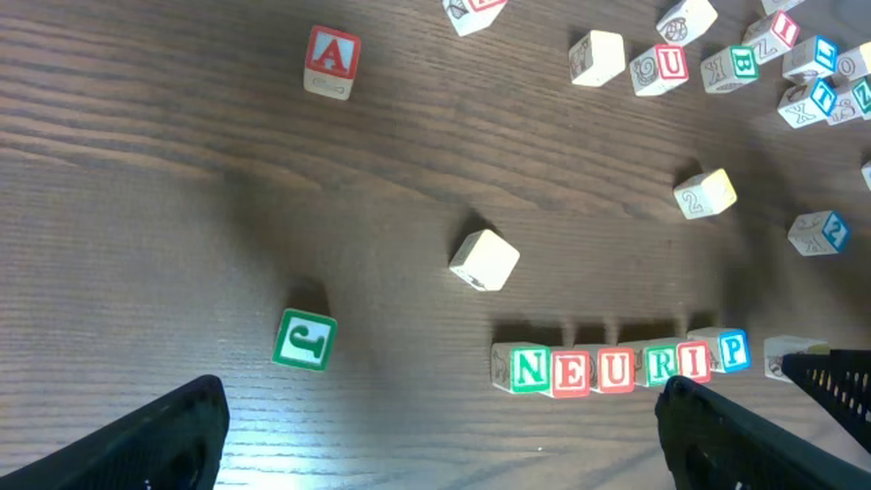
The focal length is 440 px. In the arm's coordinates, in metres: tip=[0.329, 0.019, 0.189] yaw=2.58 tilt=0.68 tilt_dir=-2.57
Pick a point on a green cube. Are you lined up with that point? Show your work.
Green cube: pixel (306, 332)
Where the gripper would land if lowered vertically: (334, 341)
Error right in the image ≈ -0.019 m
Error up in the image ≈ 0.007 m
Image right, in the arm's axes = (cos(yaw), sin(yaw)) = (cos(2.58), sin(2.58)) = (-0.846, 0.533)
Image up, in the arm's axes = (-sin(yaw), cos(yaw)) = (-0.533, -0.846)
Move = error right * image right + error up * image up = -0.019 * (-0.846, 0.533) + 0.007 * (-0.533, -0.846) = (0.012, -0.016) m
Target = tip + move = (0.329, 0.019) + (0.012, -0.016) = (0.341, 0.003) m
Distance to move = sqrt(0.012^2 + (-0.016)^2) = 0.02000 m
Lined up (within 0.02 m)? 0.02000 >= 0.02, so no
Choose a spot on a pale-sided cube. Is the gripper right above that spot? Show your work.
Pale-sided cube: pixel (596, 55)
Where the gripper would land if lowered vertically: (334, 341)
Error right in the image ≈ 0.180 m
Error up in the image ≈ 0.214 m
Image right, in the arm's axes = (cos(yaw), sin(yaw)) = (cos(2.58), sin(2.58)) = (-0.846, 0.533)
Image up, in the arm's axes = (-sin(yaw), cos(yaw)) = (-0.533, -0.846)
Move = error right * image right + error up * image up = 0.180 * (-0.846, 0.533) + 0.214 * (-0.533, -0.846) = (-0.266, -0.085) m
Target = tip + move = (0.329, 0.019) + (-0.266, -0.085) = (0.063, -0.066) m
Distance to move = sqrt((-0.266)^2 + (-0.085)^2) = 0.279 m
Lined up (within 0.02 m)? 0.279 >= 0.02, so no
